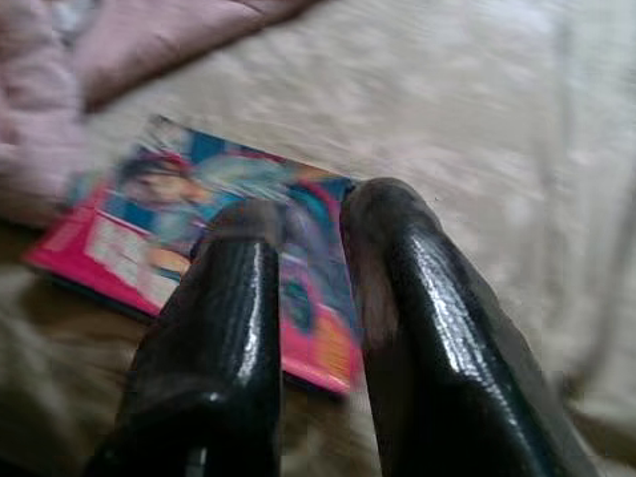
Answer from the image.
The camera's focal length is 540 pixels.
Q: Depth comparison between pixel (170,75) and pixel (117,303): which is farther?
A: pixel (170,75)
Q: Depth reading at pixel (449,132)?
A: approximately 44 cm
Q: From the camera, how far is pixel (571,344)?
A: approximately 31 cm
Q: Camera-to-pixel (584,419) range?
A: approximately 29 cm
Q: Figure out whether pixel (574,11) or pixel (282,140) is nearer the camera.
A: pixel (282,140)
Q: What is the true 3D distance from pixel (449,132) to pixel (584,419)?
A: approximately 24 cm
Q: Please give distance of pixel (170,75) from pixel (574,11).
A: approximately 45 cm
